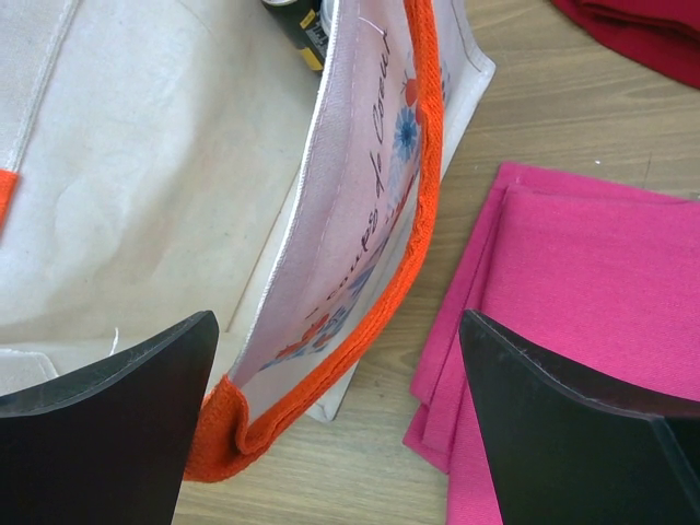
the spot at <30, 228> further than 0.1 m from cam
yep
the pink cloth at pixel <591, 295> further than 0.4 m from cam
nope
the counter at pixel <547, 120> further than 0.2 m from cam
yep
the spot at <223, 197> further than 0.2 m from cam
yep
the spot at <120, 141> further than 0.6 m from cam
nope
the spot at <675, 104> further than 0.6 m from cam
nope
